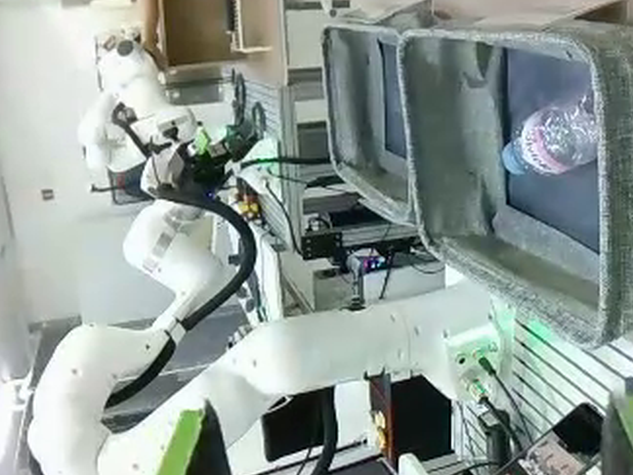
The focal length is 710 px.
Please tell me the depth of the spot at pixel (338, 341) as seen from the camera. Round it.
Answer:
41 inches
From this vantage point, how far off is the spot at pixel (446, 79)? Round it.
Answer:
26 inches
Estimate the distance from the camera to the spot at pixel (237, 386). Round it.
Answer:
41 inches
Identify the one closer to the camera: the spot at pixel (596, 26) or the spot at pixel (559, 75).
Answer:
the spot at pixel (596, 26)
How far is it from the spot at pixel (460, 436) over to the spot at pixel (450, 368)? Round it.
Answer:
8 inches
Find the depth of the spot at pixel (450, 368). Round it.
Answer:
42 inches
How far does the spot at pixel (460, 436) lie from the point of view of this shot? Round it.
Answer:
47 inches
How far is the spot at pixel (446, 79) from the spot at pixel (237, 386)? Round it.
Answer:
23 inches
